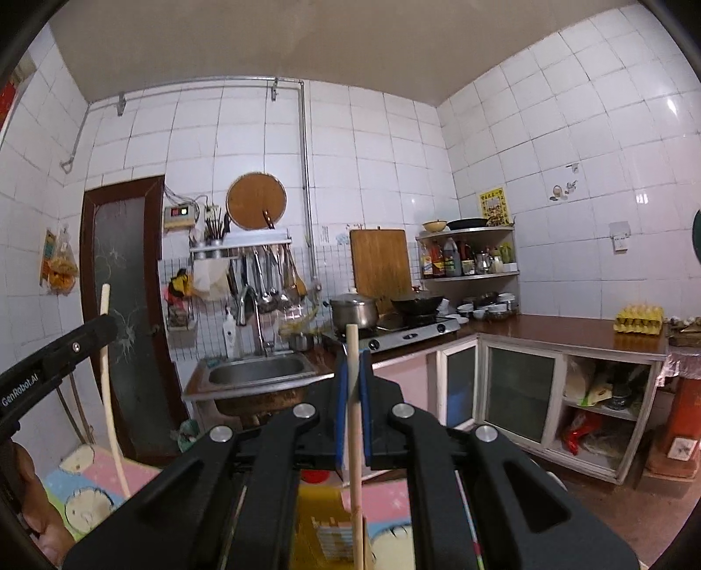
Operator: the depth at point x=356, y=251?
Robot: Depth: 173.1 cm.
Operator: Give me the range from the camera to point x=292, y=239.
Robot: Depth: 158.7 cm.
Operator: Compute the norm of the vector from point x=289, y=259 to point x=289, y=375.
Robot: 70.9 cm or so.
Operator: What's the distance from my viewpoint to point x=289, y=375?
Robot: Depth: 108.6 cm.
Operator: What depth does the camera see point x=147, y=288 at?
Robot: That's 124.3 cm.
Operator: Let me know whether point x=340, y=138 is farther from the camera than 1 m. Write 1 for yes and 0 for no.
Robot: 1
